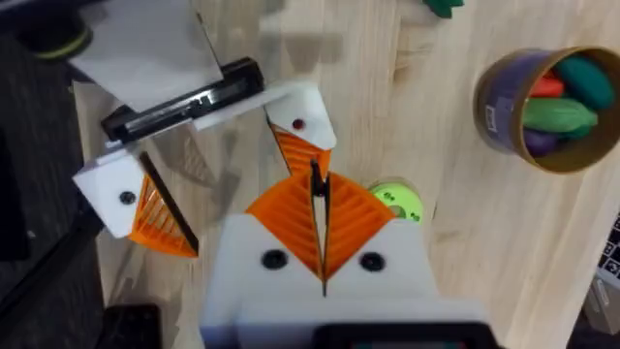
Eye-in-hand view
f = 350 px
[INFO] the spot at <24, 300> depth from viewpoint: 0.27 m
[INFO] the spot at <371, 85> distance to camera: 0.43 m
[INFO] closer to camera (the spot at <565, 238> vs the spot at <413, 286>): The spot at <413, 286>
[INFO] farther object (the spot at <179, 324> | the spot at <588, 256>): The spot at <588, 256>
